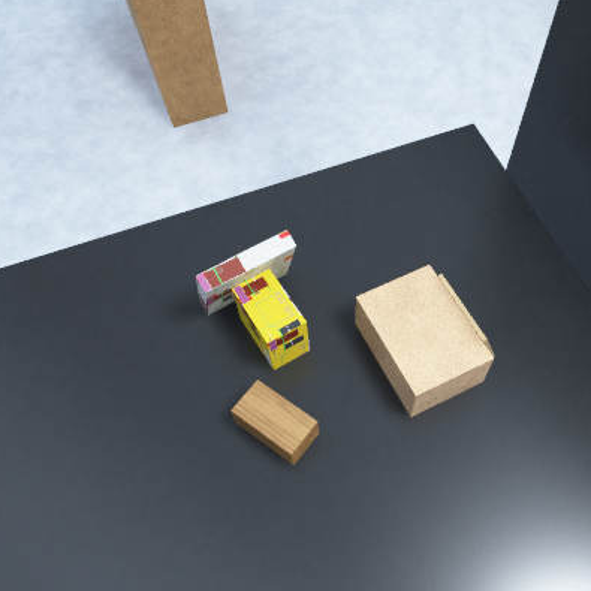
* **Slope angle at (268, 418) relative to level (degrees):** 0
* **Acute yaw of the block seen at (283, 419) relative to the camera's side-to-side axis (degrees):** 38
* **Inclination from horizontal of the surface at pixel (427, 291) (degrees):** 0
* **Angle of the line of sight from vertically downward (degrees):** 32
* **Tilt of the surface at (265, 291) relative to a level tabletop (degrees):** 0
